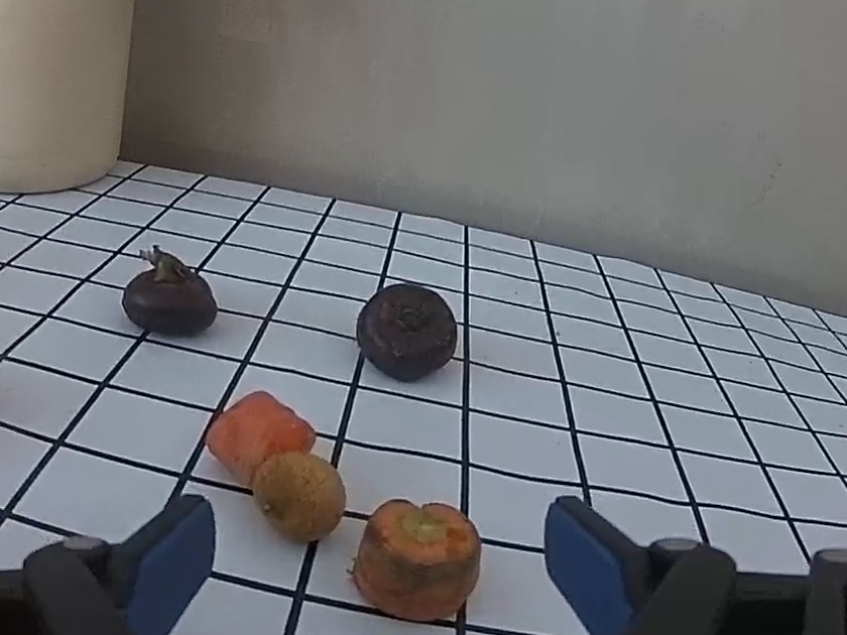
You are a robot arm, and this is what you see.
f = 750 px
> how wide the carrot chunk located at (418, 557) is?
A: 2.3 centimetres B: 5.3 centimetres C: 8.0 centimetres D: 3.5 centimetres
D
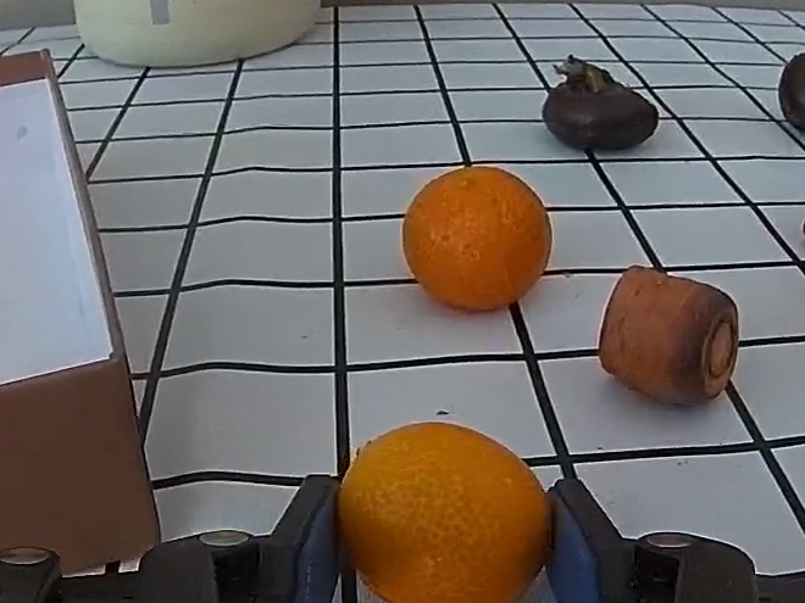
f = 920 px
> how wide the carrot stub located at (667, 336) is?
A: 2.1 centimetres B: 3.3 centimetres
B
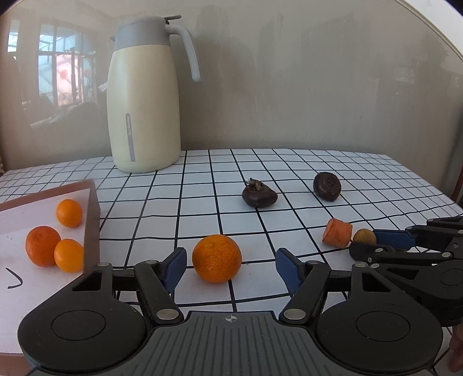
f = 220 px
> how wide the mandarin located at (216, 258) is?
A: 5.8 centimetres B: 3.9 centimetres
B
